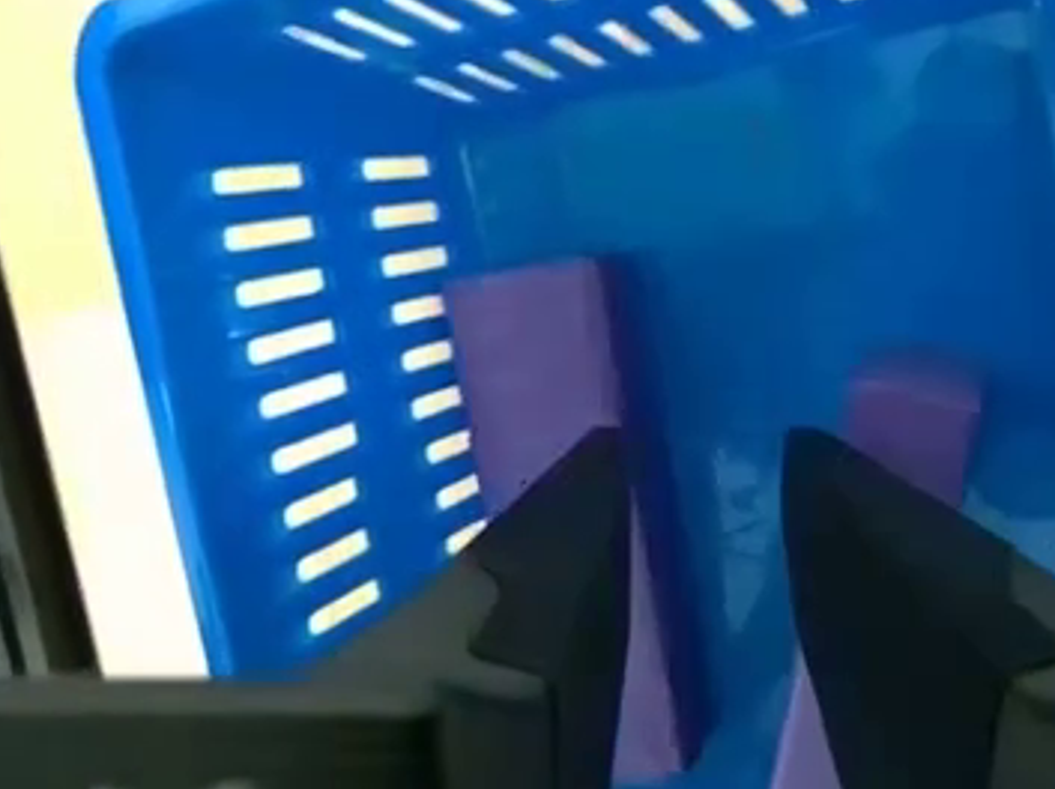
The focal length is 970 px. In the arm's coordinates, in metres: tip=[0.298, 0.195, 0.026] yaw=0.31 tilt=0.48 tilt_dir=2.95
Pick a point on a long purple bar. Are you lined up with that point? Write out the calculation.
Long purple bar: pixel (533, 413)
Going straight down, the gripper lands at: (780, 403)
Offset right in the picture ~ -0.031 m
Offset up in the picture ~ -0.001 m
Picture right, in the arm's axes = (cos(yaw), sin(yaw)) = (cos(0.31), sin(0.31)) = (0.952, 0.305)
Picture up, in the arm's axes = (-sin(yaw), cos(yaw)) = (-0.305, 0.952)
Move = offset right * picture right + offset up * picture up = -0.031 * (0.952, 0.305) + (-0.001) * (-0.305, 0.952) = (-0.029, -0.010) m
Goal = tip + move = (0.298, 0.195) + (-0.029, -0.010) = (0.269, 0.185) m
Length of the move = sqrt((-0.029)**2 + (-0.010)**2) = 0.031 m
Lined up (within 0.02 m)? 0.031 >= 0.02, so no
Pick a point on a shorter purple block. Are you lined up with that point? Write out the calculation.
Shorter purple block: pixel (910, 425)
Going straight down, the gripper lands at: (780, 403)
Offset right in the picture ~ 0.020 m
Offset up in the picture ~ 0.004 m
Picture right, in the arm's axes = (cos(yaw), sin(yaw)) = (cos(0.31), sin(0.31)) = (0.952, 0.305)
Picture up, in the arm's axes = (-sin(yaw), cos(yaw)) = (-0.305, 0.952)
Move = offset right * picture right + offset up * picture up = 0.020 * (0.952, 0.305) + 0.004 * (-0.305, 0.952) = (0.018, 0.010) m
Goal = tip + move = (0.298, 0.195) + (0.018, 0.010) = (0.316, 0.205) m
Length of the move = sqrt(0.018**2 + 0.010**2) = 0.021 m
Lined up (within 0.02 m)? 0.021 >= 0.02, so no
